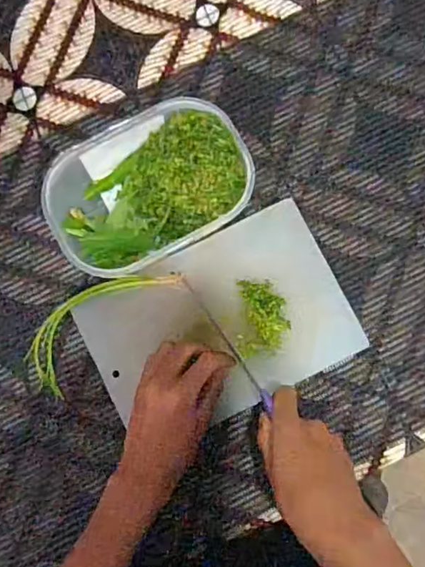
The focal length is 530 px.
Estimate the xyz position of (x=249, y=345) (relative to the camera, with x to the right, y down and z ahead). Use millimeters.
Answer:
(36, 61, 515)

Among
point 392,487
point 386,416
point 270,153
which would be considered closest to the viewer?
point 386,416

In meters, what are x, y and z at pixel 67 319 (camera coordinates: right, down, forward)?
(-0.143, 0.037, 0.529)

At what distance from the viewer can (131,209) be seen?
0.540 metres

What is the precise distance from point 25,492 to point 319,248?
1.234 ft

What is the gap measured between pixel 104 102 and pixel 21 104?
89 mm

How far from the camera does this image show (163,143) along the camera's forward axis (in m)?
0.533

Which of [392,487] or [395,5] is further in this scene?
[392,487]

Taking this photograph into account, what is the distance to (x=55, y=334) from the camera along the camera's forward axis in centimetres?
52.7

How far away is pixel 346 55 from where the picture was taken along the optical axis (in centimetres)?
58.4

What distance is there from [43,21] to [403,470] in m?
1.285

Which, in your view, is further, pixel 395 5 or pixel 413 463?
pixel 413 463

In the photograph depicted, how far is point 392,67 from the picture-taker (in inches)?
22.82

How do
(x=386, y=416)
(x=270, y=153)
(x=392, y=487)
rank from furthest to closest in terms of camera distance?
(x=392, y=487), (x=270, y=153), (x=386, y=416)

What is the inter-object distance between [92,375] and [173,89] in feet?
1.003

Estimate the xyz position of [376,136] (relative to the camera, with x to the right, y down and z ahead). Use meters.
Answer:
(0.171, -0.151, 0.567)

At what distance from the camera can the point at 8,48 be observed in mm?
604

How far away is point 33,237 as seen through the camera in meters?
0.559

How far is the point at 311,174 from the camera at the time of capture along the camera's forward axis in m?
0.560

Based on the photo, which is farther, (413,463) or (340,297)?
(413,463)

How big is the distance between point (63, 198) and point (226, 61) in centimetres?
22.6

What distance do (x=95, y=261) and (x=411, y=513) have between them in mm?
1201

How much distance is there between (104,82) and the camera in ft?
1.926
